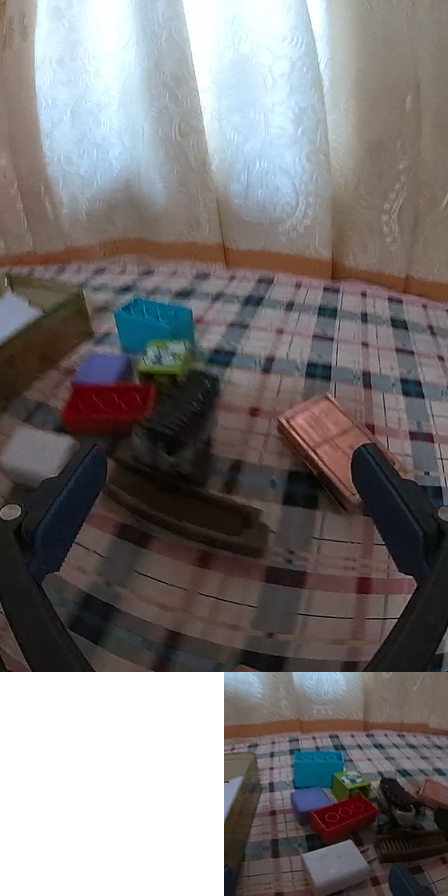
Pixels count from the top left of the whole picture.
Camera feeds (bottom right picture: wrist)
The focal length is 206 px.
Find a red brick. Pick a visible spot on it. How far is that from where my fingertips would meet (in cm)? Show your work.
Where the fingertips would meet: at (309, 862), depth ≈ 13.1 cm
Red brick: at (345, 816), depth ≈ 20.2 cm
Forward = object depth - fingertip depth = 20.2 - 13.1 = 7.1 cm
Right of the fingertips ≈ 3.5 cm
Down from the fingertips ≈ -2.7 cm
Straight-line distance = sqrt(forward^2 + right^2 + down^2) = sqrt(7.1^2 + 3.5^2 + (-2.7)^2) = 8.4 cm
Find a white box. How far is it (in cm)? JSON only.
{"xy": [335, 872], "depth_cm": 15.3}
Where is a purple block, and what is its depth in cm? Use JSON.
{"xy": [311, 803], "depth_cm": 22.2}
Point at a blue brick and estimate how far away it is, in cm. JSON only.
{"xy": [318, 769], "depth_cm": 25.7}
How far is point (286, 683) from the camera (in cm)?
34.8
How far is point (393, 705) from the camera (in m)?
0.41
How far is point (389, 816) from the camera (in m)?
0.20
